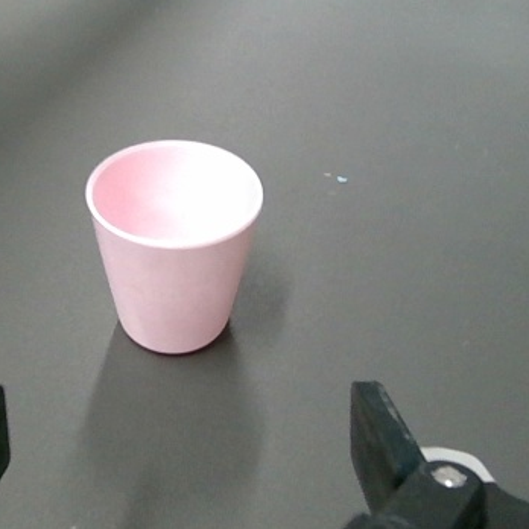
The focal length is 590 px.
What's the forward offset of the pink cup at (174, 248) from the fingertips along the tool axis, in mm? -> 69 millimeters.
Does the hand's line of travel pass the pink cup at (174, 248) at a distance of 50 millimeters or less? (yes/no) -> Yes.
